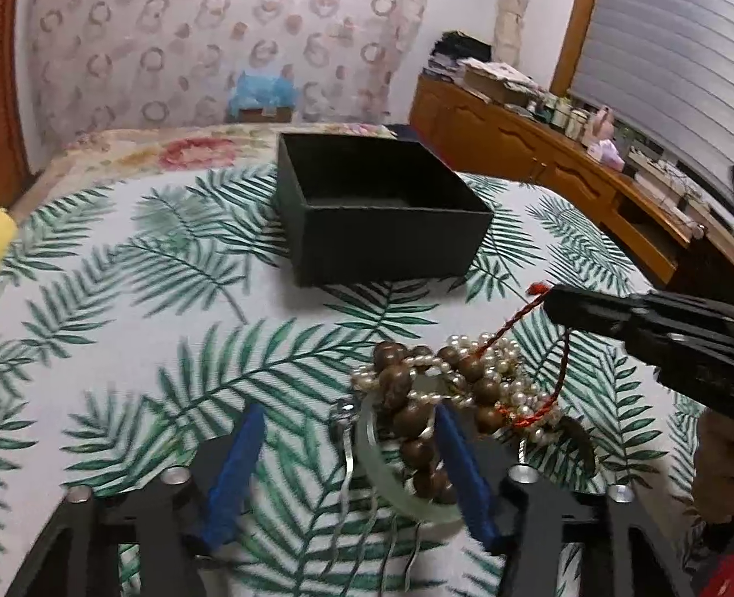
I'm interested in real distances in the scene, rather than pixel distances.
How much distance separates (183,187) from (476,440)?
1.003 feet

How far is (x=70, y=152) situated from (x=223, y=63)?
107.8 cm

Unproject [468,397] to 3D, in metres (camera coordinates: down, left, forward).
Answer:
(0.047, -0.049, 0.159)

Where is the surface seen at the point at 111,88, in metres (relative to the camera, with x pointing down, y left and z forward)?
(-1.184, 1.371, 1.287)

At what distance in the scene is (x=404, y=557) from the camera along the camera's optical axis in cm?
11.6

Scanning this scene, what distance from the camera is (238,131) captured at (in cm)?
115.5

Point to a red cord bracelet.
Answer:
(508,326)

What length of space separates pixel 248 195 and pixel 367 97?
2030mm

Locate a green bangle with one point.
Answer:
(380, 466)

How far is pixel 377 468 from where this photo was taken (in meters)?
0.121

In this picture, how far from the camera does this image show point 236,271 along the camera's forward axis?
21.5 cm

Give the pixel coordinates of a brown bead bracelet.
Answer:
(411, 415)

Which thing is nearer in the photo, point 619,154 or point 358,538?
point 358,538

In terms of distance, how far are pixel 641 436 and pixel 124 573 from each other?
0.309m

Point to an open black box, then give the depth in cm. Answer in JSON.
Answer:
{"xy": [380, 214], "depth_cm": 19.3}

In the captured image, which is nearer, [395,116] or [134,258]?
[134,258]

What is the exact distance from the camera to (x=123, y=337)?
0.527 ft

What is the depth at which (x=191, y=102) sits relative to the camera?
158.6cm

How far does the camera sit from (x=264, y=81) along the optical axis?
65.50 inches

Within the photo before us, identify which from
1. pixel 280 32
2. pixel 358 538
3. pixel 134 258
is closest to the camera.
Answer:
pixel 358 538

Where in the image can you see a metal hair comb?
[351,466]

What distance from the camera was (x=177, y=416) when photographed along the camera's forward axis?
0.139 m
